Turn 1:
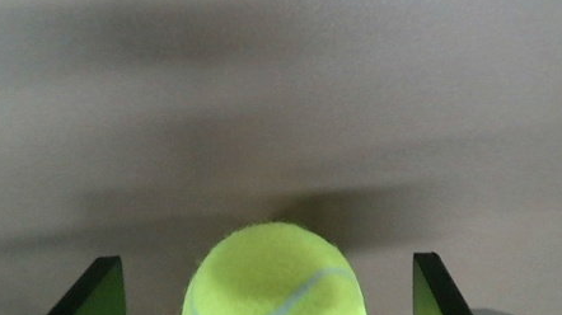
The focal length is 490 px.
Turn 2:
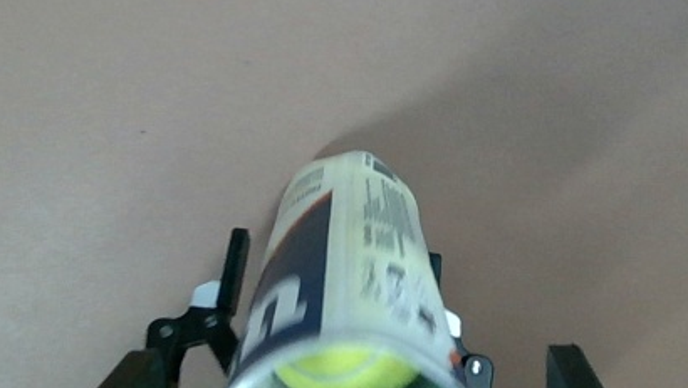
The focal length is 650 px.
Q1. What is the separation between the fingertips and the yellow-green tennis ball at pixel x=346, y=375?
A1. About 9.5 centimetres

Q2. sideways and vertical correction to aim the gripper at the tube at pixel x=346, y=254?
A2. Left 0.8 centimetres, up 0.3 centimetres

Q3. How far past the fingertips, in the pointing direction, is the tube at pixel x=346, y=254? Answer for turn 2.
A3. About 7.4 centimetres

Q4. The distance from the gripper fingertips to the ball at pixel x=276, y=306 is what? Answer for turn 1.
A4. About 1.3 centimetres

